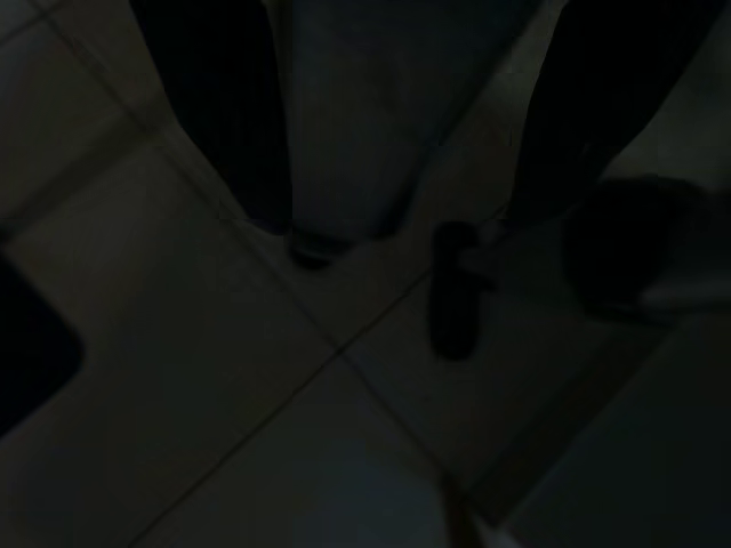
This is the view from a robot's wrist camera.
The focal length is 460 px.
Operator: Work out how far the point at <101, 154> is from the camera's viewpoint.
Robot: The point at <101, 154> sits about 58.6 centimetres away.
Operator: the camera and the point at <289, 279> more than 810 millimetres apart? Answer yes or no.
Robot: No.
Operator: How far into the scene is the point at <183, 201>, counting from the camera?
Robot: Around 61.9 centimetres.
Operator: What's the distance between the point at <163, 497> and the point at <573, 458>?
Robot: Around 52.7 centimetres.
